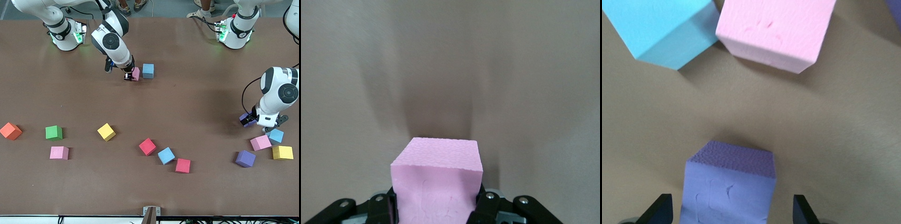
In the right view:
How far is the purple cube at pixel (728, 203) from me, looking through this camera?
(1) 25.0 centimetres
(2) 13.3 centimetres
(2)
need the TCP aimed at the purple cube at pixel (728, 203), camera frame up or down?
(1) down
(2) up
(2)
